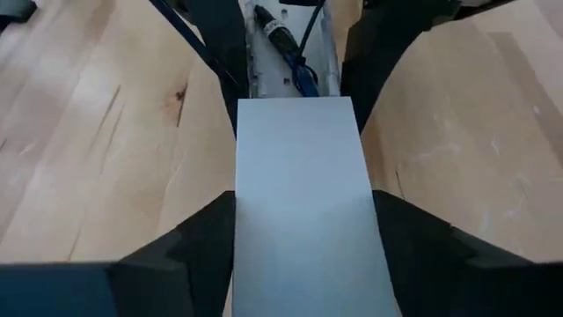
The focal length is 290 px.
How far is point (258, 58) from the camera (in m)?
0.13
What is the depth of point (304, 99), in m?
0.11
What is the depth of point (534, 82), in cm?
16.4
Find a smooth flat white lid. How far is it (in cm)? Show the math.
Pixel: (303, 194)
Edges: (236, 206), (374, 206)
Size in the image = 374 − 236 = 138 px
Physical size ≈ 4.5 cm
Depth = focal length × physical size / size in the image = 290 × 4.5 / 138 = 9.5 cm
